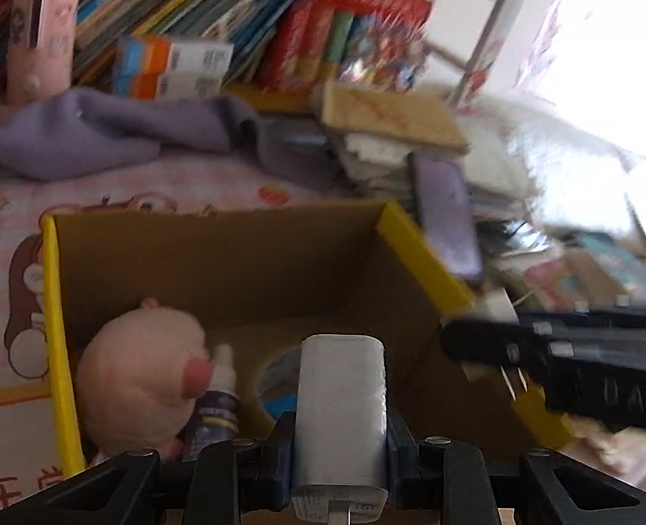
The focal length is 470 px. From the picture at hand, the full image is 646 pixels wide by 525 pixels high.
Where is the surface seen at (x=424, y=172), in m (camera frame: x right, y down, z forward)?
(0.113, -0.103, 0.511)

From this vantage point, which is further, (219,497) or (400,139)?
(400,139)

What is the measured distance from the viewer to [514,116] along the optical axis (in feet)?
3.325

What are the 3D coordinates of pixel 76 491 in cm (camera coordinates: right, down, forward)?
(-4.8, 4.2, 7.3)

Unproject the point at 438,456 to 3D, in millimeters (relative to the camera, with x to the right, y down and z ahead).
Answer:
(26, 43, 96)

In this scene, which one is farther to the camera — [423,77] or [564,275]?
[423,77]

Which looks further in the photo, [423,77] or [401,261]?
[423,77]

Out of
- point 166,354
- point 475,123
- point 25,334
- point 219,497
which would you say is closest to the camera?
point 219,497

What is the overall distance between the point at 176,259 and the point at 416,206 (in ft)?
0.944

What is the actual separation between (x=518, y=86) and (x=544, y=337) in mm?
1215

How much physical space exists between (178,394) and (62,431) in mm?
84

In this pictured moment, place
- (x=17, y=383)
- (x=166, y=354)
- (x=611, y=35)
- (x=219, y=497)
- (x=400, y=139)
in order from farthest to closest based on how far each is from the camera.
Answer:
(x=611, y=35) → (x=400, y=139) → (x=17, y=383) → (x=166, y=354) → (x=219, y=497)

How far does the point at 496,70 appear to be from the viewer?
108.2 cm

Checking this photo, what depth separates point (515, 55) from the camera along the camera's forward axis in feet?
3.505

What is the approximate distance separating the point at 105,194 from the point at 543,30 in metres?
1.147

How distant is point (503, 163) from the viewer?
608 mm

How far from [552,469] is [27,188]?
1.653ft

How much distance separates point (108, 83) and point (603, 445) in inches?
27.74

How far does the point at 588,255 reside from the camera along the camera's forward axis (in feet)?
1.518

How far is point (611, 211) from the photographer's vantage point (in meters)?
1.196

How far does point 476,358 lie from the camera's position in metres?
0.165

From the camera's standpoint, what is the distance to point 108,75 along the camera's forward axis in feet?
1.765

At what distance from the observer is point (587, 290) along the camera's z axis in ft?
1.471
